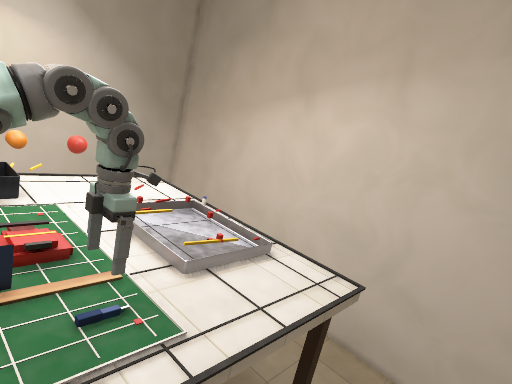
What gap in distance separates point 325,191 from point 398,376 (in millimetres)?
1154

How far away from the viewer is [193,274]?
39.78 inches

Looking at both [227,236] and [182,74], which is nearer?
[227,236]

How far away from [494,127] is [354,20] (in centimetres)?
102.3

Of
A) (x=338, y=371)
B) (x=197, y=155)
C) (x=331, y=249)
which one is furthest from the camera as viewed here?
(x=197, y=155)

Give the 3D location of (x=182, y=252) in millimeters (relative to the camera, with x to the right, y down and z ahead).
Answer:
(-252, 207, 1129)

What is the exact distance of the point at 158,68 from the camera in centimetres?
289.1

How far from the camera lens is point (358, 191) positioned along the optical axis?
202.5 centimetres

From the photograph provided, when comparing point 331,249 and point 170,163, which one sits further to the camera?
point 170,163

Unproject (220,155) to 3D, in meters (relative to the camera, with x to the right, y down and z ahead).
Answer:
(-0.307, -0.316, 2.848)

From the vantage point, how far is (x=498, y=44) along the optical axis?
61.21 inches

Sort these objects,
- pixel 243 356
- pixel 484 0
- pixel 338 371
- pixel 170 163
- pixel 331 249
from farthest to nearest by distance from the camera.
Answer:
pixel 170 163
pixel 331 249
pixel 338 371
pixel 484 0
pixel 243 356

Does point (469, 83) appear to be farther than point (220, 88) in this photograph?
No

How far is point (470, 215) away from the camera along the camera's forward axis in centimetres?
163.9

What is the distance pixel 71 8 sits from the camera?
230.0cm

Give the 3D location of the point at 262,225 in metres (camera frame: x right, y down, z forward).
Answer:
(0.050, 0.259, 2.543)

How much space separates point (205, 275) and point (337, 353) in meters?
1.418

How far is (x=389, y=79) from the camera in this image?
1.891 metres

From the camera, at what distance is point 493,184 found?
5.170ft

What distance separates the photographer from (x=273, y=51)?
244.6 cm

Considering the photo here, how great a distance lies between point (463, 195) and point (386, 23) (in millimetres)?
1058

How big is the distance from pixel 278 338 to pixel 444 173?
1377mm

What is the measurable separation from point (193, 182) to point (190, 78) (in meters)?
0.982
